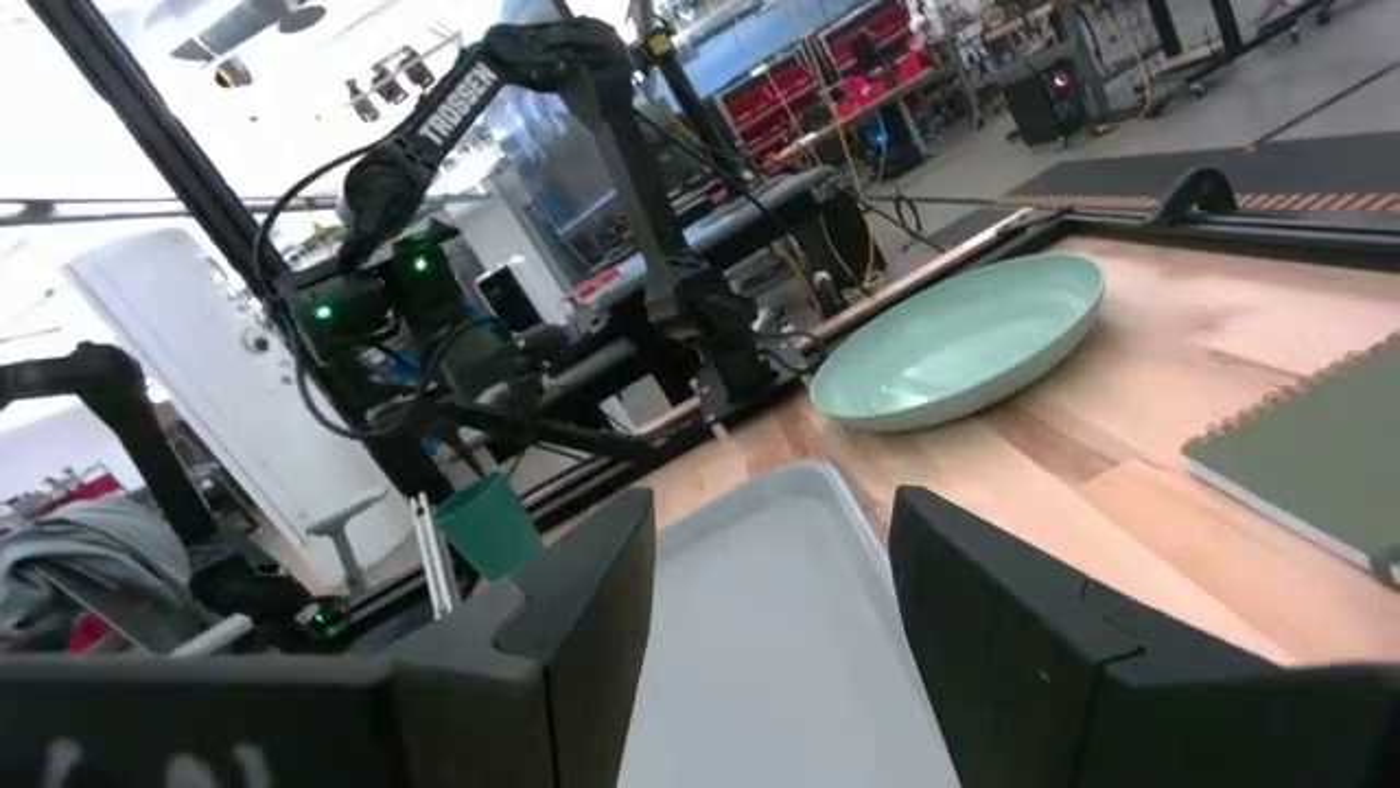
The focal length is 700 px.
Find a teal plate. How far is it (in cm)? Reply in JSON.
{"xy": [985, 331], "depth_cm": 64.0}
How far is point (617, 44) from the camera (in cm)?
68.2
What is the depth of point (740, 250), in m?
1.327
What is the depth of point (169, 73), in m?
3.548
